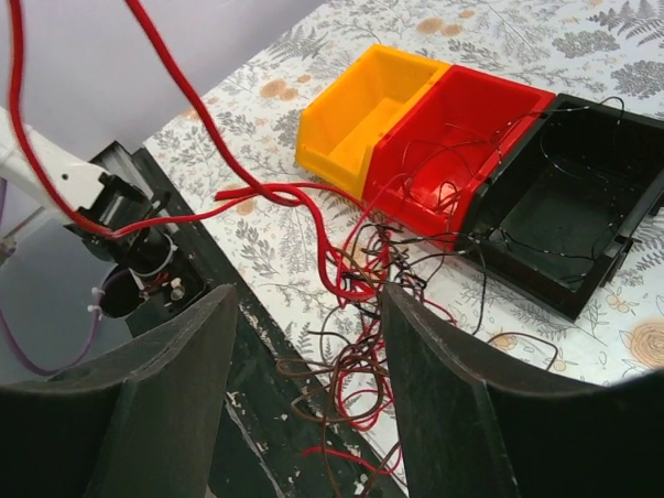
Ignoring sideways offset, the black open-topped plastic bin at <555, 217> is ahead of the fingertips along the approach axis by 0.210 meters.
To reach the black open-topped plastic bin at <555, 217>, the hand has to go right.
